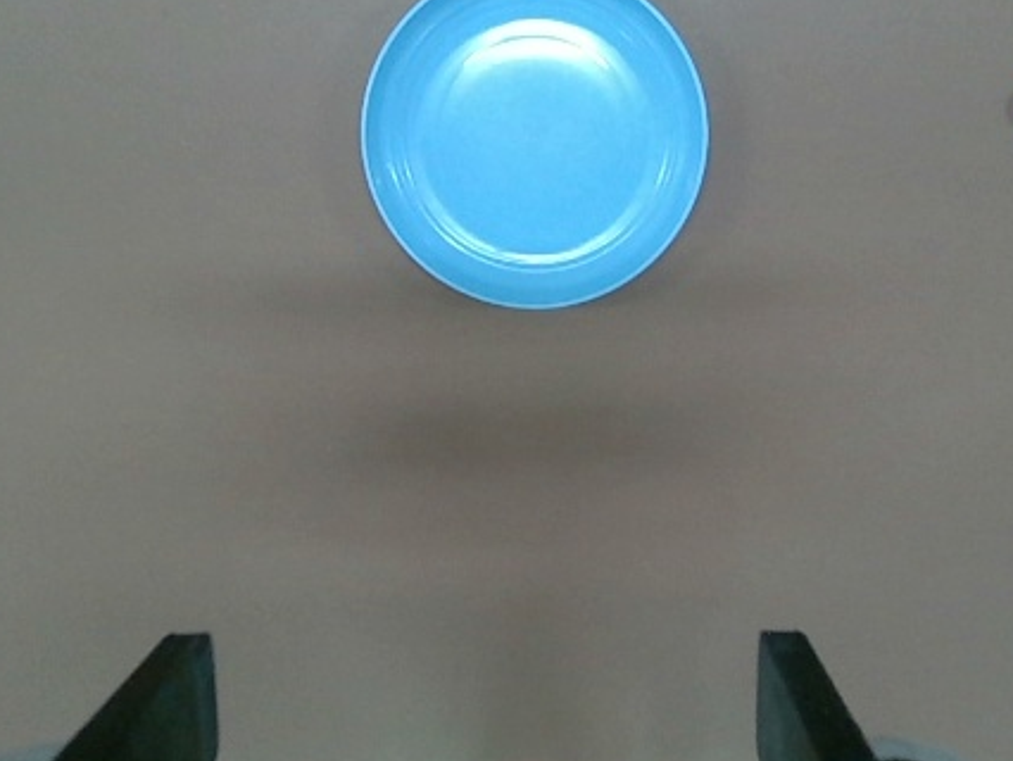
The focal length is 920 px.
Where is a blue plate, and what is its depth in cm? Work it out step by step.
Location: (536, 115)
Opposite edges: (362, 134), (707, 134)
Apparent span = 707 − 362 = 345 px
Physical span ≈ 19.6 cm
Depth = focal length × physical span ÷ apparent span = 920 × 19.6 ÷ 345 = 52.3 cm
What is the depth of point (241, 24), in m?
0.531
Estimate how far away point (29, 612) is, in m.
0.622
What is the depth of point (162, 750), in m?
0.129
